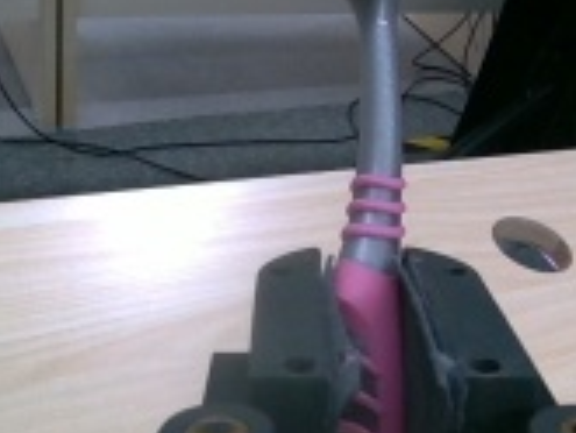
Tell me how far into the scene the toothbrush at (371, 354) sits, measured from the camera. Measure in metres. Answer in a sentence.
In camera coordinates, the toothbrush at (371, 354) has a depth of 0.096 metres.
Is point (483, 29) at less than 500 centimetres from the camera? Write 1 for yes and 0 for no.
1
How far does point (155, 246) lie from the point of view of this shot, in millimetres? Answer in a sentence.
Point (155, 246) appears at a camera distance of 378 millimetres.
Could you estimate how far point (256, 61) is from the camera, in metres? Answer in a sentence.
The z-distance from the camera to point (256, 61) is 1.754 metres.
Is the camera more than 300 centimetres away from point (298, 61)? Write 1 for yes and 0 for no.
0
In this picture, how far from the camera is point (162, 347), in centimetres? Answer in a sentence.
The distance between the lens and point (162, 347) is 32.8 centimetres.
